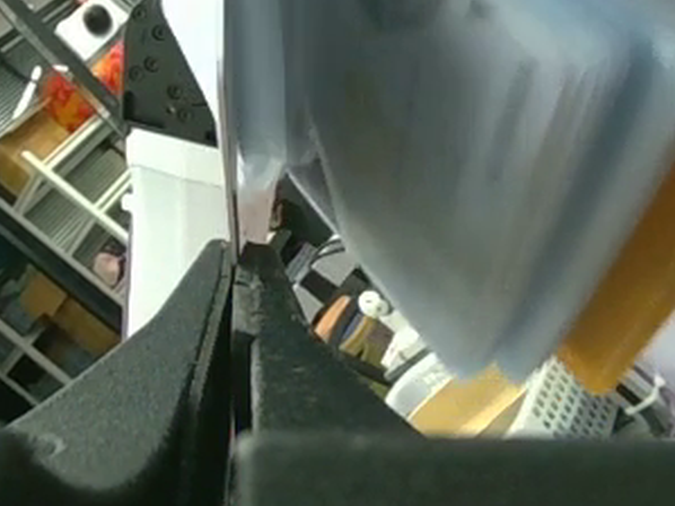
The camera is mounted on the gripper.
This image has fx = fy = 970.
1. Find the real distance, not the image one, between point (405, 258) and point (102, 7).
674 millimeters
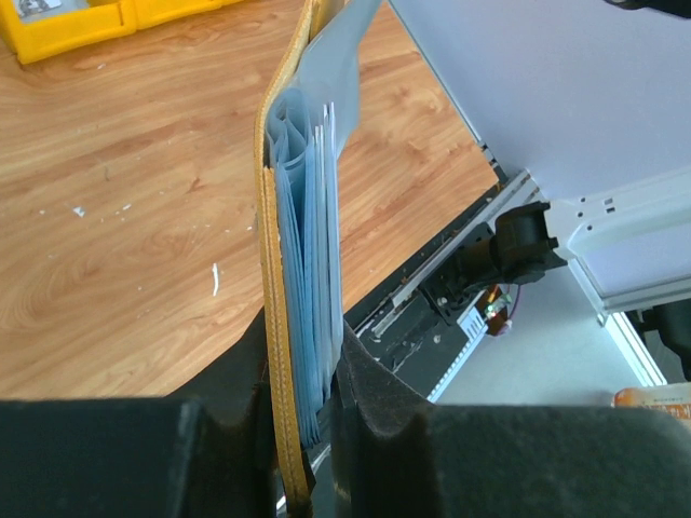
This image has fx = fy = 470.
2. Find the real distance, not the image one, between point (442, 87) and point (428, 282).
401 millimeters
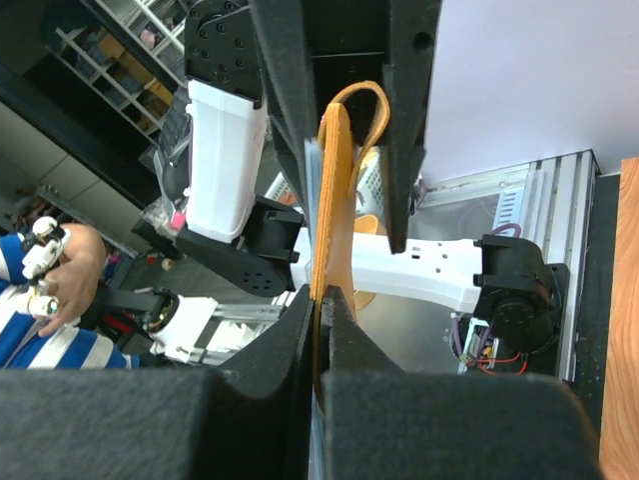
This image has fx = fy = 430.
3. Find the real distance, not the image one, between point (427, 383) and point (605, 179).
696 millimeters
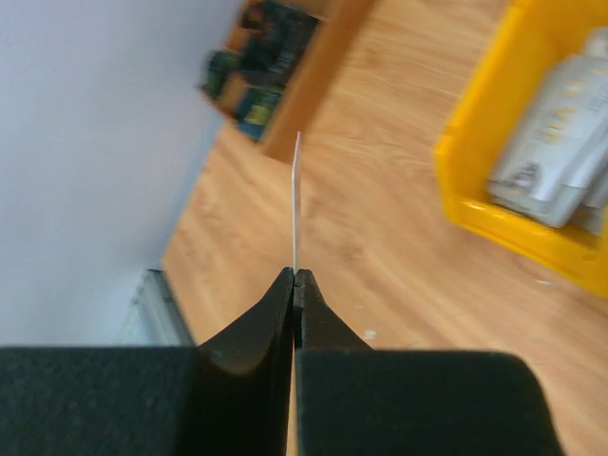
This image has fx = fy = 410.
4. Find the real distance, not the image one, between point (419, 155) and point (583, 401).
232 millimeters
